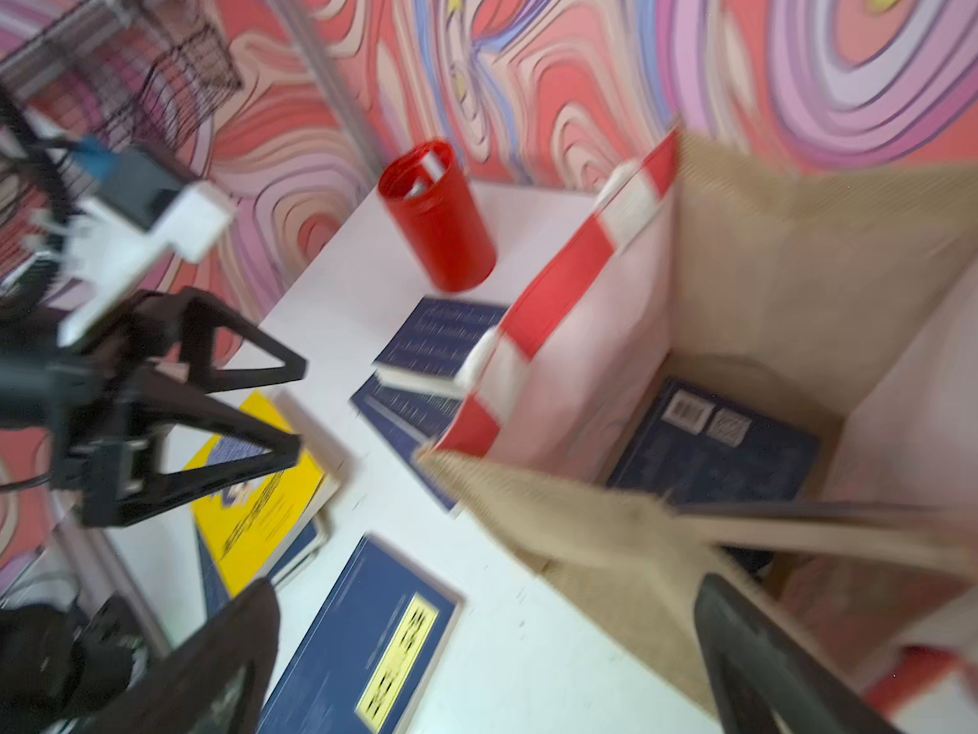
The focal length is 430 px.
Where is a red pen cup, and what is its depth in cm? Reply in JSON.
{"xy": [444, 228], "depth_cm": 53.6}
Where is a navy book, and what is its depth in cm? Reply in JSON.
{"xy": [410, 417], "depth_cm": 50.0}
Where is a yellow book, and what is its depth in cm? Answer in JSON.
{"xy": [249, 519], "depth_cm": 47.8}
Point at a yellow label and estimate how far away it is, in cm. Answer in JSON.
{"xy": [377, 702], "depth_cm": 37.1}
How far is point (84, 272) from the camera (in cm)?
20.4
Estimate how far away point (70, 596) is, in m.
0.55
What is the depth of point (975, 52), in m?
0.35
